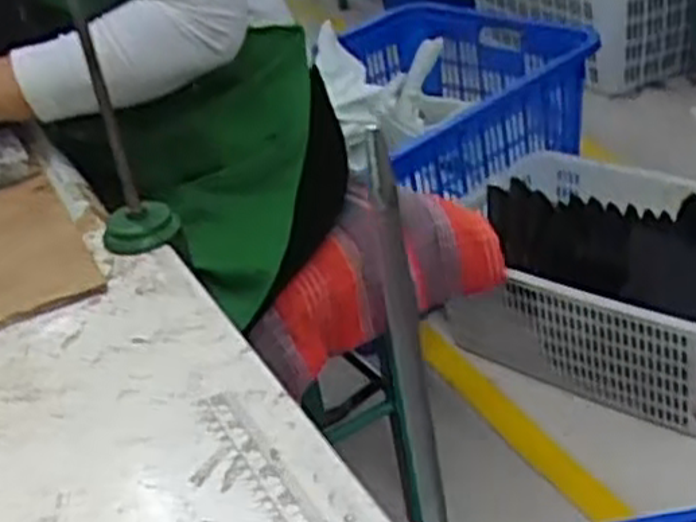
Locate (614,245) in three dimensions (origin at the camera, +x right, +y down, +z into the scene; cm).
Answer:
(47.7, -2.8, 169.2)

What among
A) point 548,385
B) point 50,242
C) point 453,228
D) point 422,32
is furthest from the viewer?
point 422,32

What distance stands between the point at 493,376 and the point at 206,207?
0.726 meters

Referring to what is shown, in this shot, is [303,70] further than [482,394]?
No

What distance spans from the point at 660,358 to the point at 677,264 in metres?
0.142

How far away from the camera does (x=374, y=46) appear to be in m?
2.129

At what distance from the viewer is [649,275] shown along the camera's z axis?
1.342 meters

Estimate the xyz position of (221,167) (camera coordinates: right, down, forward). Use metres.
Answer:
(-0.128, -0.095, 0.987)

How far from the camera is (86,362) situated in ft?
2.091

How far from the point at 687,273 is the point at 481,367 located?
14.72 inches

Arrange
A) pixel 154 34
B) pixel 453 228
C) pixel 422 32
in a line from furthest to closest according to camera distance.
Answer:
1. pixel 422 32
2. pixel 453 228
3. pixel 154 34

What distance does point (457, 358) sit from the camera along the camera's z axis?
5.149 feet

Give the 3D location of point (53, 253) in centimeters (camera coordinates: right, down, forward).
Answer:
(-23.0, -0.5, 76.4)

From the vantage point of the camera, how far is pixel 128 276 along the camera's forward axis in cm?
72.9

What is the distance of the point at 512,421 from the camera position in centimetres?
154.9

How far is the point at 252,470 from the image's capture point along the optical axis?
52.5cm

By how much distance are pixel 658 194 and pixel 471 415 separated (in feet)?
1.682

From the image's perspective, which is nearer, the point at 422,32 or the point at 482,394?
the point at 482,394

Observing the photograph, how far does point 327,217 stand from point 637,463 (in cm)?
68.9

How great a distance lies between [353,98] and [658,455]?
35.21 inches

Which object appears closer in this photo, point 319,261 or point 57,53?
point 57,53

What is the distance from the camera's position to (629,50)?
2485 mm

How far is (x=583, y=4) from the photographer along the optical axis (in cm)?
241.3
